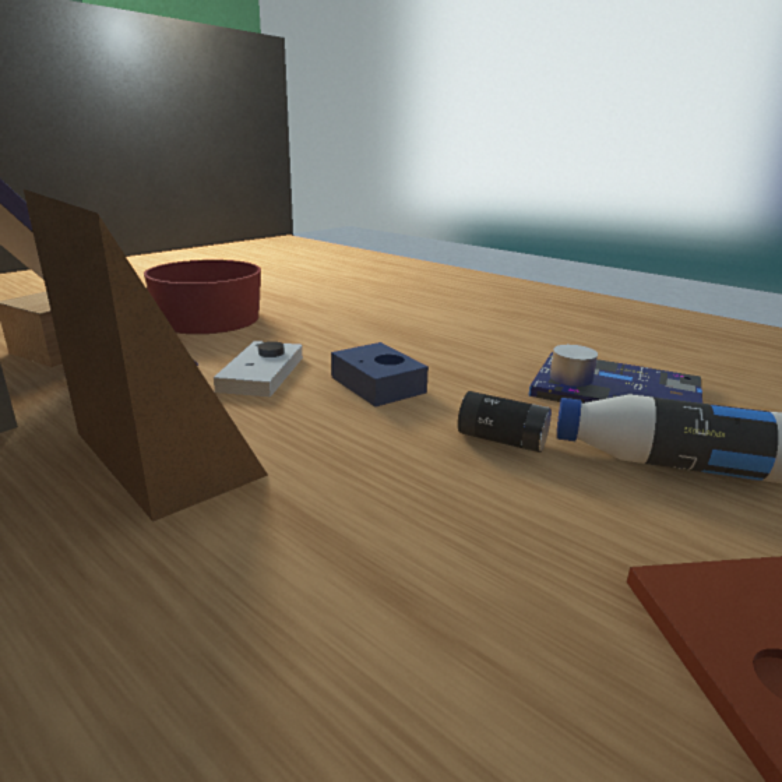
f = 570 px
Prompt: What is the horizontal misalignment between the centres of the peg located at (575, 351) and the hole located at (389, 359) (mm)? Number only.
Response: 163

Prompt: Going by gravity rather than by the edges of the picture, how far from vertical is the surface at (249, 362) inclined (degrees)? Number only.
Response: 90

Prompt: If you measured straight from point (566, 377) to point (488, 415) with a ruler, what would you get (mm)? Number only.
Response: 125

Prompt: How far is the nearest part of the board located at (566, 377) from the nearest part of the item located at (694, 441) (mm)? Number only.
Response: 41

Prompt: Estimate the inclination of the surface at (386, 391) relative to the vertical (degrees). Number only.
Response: 0

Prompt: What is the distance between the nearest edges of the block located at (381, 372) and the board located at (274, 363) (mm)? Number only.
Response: 40

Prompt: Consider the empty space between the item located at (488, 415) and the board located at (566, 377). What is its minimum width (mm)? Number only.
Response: 74

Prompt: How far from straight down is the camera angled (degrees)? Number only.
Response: 66

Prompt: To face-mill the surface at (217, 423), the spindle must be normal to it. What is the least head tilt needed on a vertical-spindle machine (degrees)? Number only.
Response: 90

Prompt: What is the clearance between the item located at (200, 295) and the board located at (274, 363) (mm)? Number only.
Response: 80

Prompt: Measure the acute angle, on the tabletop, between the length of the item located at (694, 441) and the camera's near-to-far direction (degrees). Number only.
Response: 75

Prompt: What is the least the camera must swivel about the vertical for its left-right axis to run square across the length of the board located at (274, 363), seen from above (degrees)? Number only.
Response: 8

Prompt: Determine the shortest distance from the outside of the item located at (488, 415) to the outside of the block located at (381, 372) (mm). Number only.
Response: 63

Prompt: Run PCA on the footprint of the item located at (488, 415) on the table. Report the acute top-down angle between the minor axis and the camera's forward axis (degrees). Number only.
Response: 26

